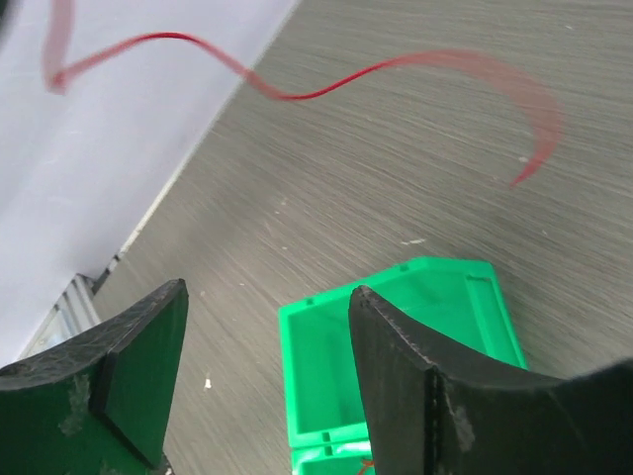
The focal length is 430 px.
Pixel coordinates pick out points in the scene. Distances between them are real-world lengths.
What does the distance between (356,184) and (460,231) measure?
136mm

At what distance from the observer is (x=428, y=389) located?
0.255ft

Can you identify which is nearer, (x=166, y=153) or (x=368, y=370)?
(x=368, y=370)

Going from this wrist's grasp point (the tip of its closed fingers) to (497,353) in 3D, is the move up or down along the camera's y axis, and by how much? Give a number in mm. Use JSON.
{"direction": "down", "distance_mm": 64}

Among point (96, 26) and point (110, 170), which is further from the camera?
point (110, 170)

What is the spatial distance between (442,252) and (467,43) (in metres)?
0.25

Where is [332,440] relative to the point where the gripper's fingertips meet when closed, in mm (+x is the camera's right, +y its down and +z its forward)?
(30, 133, 173)

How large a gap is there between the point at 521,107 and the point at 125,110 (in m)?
0.58

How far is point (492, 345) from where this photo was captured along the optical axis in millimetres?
324

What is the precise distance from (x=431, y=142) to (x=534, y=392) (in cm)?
45.2

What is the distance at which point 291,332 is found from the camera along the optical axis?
0.38 m

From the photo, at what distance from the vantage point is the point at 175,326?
0.442 feet

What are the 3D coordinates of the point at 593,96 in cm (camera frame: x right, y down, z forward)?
(24.4, -12.5, 40.3)

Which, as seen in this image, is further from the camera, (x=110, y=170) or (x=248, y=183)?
(x=110, y=170)

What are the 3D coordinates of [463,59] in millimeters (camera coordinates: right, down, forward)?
(161, -197, 492)

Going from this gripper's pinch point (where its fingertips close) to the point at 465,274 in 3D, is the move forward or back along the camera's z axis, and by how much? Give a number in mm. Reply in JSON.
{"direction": "forward", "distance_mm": 202}

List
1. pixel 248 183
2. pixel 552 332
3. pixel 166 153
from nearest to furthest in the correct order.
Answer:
pixel 552 332 → pixel 248 183 → pixel 166 153

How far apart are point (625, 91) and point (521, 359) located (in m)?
0.25

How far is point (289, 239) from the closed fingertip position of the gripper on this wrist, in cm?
37.8

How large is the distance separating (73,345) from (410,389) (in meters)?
0.07

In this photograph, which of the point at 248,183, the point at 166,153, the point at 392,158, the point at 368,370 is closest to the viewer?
the point at 368,370

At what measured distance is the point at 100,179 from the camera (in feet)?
2.35

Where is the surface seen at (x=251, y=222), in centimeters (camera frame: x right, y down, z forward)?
(-8.8, -2.1, 57.3)

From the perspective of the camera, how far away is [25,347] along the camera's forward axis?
766 mm

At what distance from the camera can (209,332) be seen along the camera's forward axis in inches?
21.11

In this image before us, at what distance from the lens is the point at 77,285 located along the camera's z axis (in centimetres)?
75.3

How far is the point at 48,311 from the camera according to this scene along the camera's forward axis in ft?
2.51
